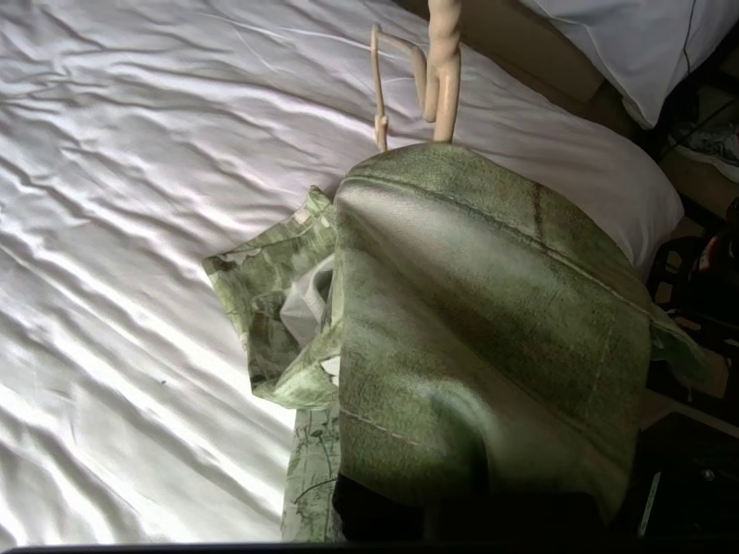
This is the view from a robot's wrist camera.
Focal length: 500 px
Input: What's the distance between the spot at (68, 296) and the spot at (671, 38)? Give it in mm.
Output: 1172
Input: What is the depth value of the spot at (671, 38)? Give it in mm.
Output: 1013
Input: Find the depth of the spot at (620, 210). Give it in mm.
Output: 597
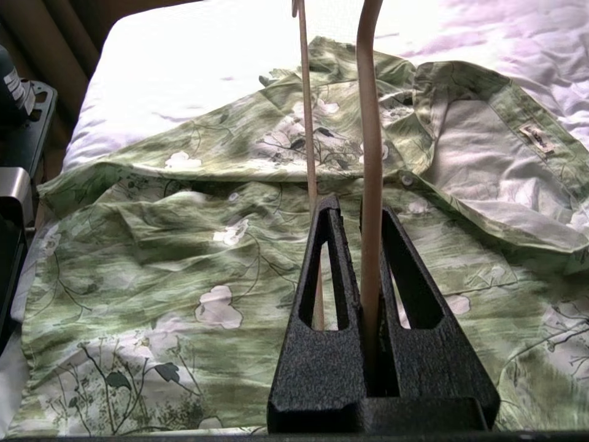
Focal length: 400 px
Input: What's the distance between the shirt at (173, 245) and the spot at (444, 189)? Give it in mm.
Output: 307
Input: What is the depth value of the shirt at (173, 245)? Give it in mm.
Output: 426
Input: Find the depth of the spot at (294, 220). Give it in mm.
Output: 441
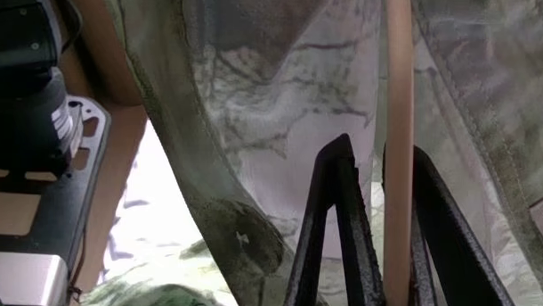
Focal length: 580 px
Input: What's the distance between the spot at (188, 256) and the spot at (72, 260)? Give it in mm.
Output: 120
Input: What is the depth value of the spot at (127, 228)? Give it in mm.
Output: 584
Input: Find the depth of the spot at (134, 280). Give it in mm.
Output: 493
